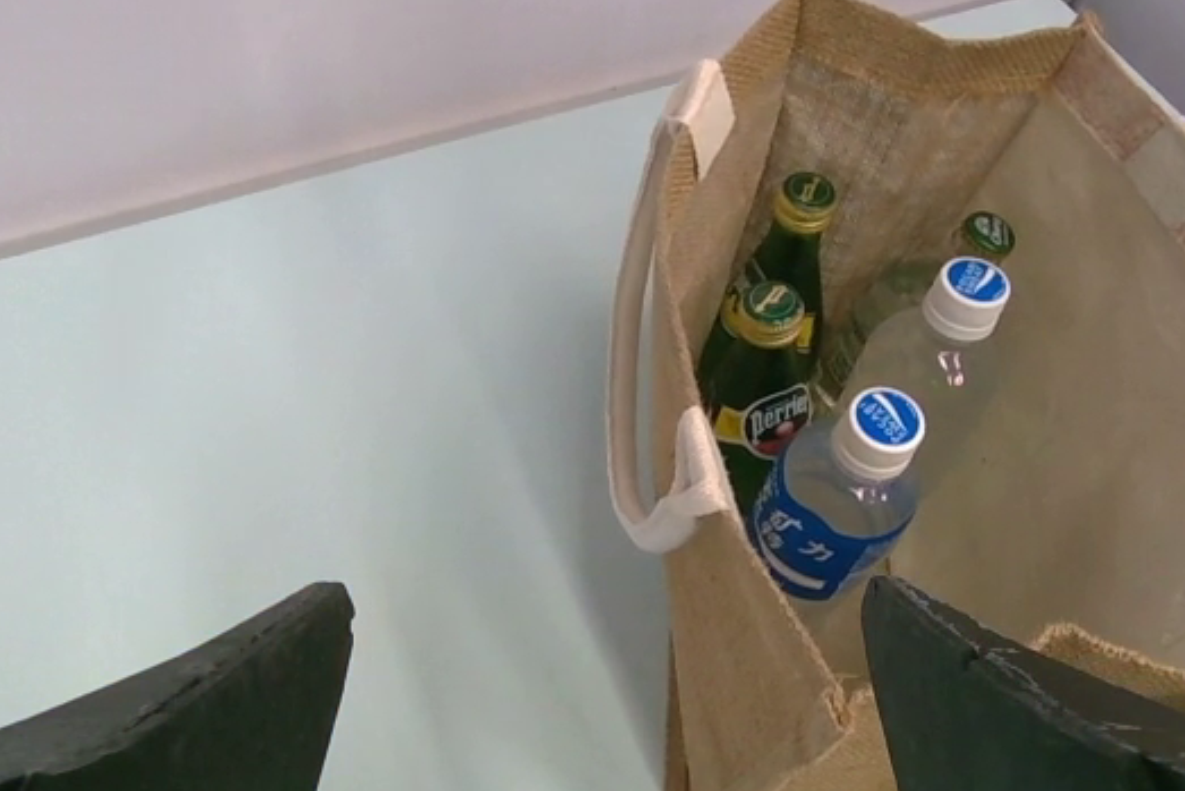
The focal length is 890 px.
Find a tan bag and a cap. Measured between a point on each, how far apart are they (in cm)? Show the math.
Tan bag: pixel (1138, 502), depth ≈ 37.6 cm
Cap: pixel (966, 298), depth ≈ 36.4 cm
Gap in the image plane ≈ 11.6 cm
Depth gap = 37.6 − 36.4 = 1.2 cm
Straight-line distance = √(gap in the image plane² + depth gap²) = √(11.6² + 1.2²) = 11.7 cm
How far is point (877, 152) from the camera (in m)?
0.422
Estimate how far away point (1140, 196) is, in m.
0.379
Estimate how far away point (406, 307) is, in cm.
60.0
